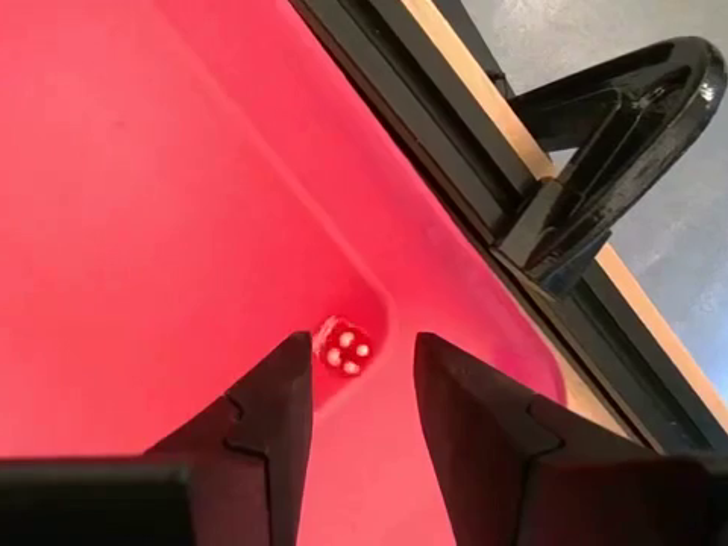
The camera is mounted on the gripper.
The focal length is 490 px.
Question: Next, the distance between the surface at (511, 41) and the surface at (443, 335).
Answer: 101.4cm

Question: What's the depth of the surface at (493, 311) in this frame?
Answer: 15.9cm

Question: I want to know how far the surface at (260, 203) is from the camera.
Answer: 13.9cm

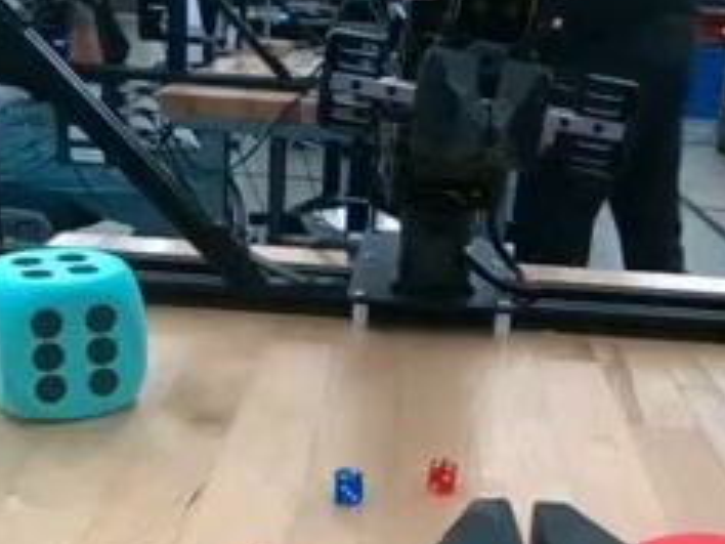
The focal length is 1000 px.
Question: Next, the distance between the surface at (643, 394) and the surface at (443, 152).
Answer: 21.2cm

Question: What's the depth of the surface at (207, 348) in this frame?
Answer: 69.7cm

Question: I want to know how far the surface at (391, 493) is from the camera.
Answer: 50.6cm

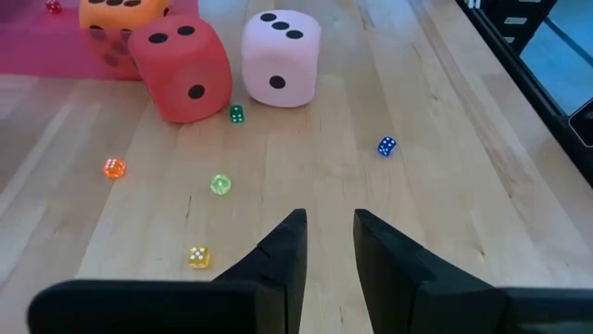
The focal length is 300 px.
Question: Next, the distance between the surface at (545, 143) and the surface at (318, 36).
Answer: 29.6cm

Question: What's the depth of the surface at (465, 123) in this frame?
Answer: 36.2cm

Question: I want to know how far the surface at (575, 267) is from the camera.
Answer: 26.0cm

